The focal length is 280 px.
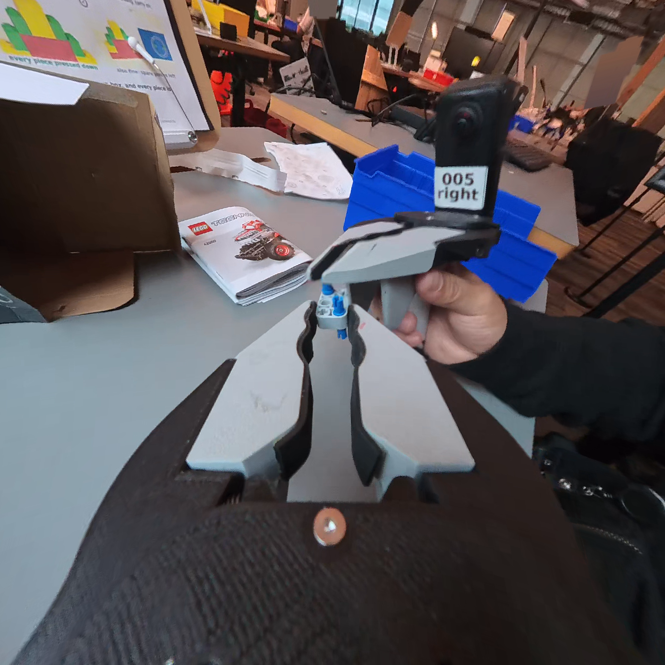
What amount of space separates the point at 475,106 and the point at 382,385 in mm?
199

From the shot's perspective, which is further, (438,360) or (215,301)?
(215,301)

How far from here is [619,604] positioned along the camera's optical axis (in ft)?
0.573

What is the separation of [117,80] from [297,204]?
24.8 cm

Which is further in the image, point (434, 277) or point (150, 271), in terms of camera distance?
point (150, 271)

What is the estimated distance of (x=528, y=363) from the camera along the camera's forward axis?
0.261 meters

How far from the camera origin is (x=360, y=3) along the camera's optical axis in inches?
190.08

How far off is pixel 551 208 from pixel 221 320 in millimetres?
799

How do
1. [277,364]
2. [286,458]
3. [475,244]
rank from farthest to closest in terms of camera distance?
1. [475,244]
2. [277,364]
3. [286,458]

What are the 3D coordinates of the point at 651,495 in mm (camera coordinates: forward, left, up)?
(223, -255, -130)

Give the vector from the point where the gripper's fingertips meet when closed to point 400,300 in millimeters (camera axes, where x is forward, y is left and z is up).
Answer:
(22, -42, 5)

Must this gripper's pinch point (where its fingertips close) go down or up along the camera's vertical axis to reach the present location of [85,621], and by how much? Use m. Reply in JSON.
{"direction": "down", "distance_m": 0.057}

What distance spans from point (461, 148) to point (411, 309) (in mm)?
117

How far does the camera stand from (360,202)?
15.85 inches

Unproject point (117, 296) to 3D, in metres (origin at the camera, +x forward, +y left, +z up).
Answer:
(0.244, 0.188, 0.031)

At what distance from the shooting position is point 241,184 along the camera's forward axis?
1.522 feet

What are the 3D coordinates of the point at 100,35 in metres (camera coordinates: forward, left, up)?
(0.275, 0.228, 0.292)

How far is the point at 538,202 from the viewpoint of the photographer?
2.213 ft

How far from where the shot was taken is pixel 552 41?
4.650 metres

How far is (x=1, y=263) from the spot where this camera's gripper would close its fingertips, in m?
0.296

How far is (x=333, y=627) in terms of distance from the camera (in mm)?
39

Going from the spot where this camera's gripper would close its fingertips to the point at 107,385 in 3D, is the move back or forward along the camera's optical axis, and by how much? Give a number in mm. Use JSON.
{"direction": "forward", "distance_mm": 45}

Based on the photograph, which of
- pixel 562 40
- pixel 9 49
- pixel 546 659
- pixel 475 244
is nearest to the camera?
pixel 546 659

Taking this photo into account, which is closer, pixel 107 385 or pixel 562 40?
pixel 107 385

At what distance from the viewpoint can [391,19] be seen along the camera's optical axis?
4868 mm

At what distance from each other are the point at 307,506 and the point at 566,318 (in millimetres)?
341

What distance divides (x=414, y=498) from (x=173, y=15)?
527mm
